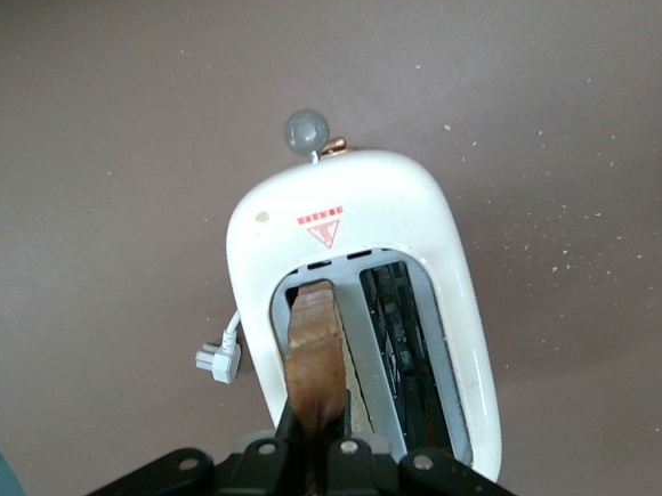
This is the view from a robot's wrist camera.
### How far is the surface at 535,81 from me, looking through this camera?
[A] 35 cm
[B] 156 cm
[C] 17 cm
[D] 74 cm
A

### Is it the case that the surface at 322,461 is closer to the camera than the surface at 220,434?
[A] No
[B] Yes
B

### How far away does the surface at 597,290 sit from the point where this was shot?
[A] 61 cm
[B] 38 cm
B

### Tell me the distance from the viewpoint to the surface at 422,432.
[A] 85 cm
[B] 57 cm
[C] 25 cm
[D] 38 cm
C

### What's the additional depth of the surface at 457,103 compared with the surface at 400,494?
[A] 26 cm
[B] 7 cm
[C] 13 cm
A

